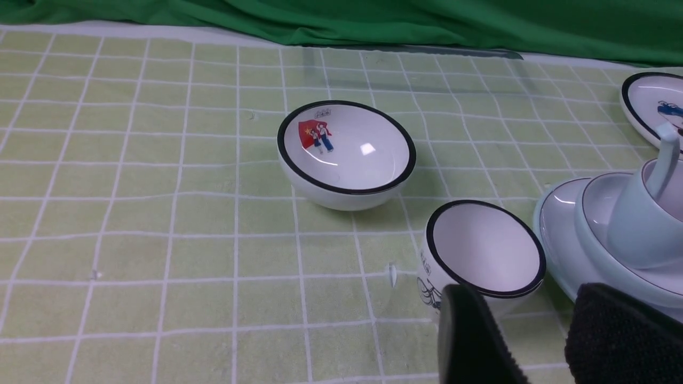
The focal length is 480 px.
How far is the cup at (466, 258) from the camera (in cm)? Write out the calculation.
True size ≈ 7.8 cm
Edge pixels: (420, 262), (543, 254)
Size in pixels = √((543 - 420)² + (262 - 254)²) = 123 px
Distance from the camera = focal length × true size / size in pixels = 480 × 7.8 / 123 = 30.4 cm
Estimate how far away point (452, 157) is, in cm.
46.9
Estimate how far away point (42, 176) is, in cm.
37.9
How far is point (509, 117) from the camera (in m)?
0.527
